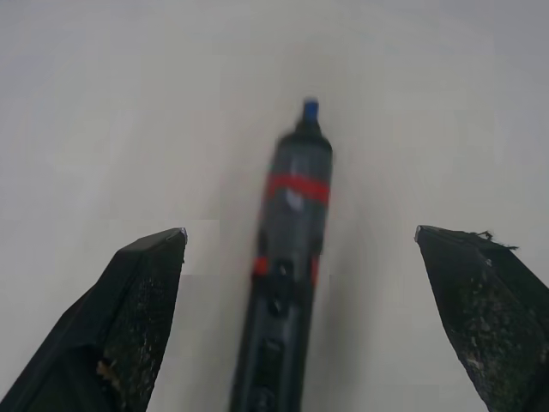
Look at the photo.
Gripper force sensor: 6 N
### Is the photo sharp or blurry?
Somewhat blurry

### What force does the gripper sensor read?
The gripper force sensor reads 6 N.

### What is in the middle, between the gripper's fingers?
It is a long, dark, pen-like tool with red markings and a blue tip.

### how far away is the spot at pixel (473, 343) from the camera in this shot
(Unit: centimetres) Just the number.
7.5

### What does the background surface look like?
A plain, pale grey surface

